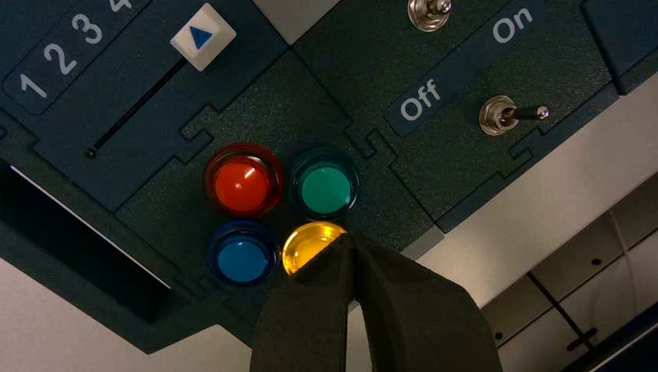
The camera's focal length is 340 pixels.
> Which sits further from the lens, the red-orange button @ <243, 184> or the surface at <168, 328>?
The surface at <168, 328> sits farther back.
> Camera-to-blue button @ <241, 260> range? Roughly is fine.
Around 0.14 m.
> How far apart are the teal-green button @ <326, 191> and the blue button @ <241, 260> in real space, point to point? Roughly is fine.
Around 0.05 m, point to point.
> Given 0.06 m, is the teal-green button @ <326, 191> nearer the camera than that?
No.
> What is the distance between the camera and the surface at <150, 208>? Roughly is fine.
I'd say 0.14 m.
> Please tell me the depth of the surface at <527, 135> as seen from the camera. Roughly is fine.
It's roughly 0.15 m from the lens.
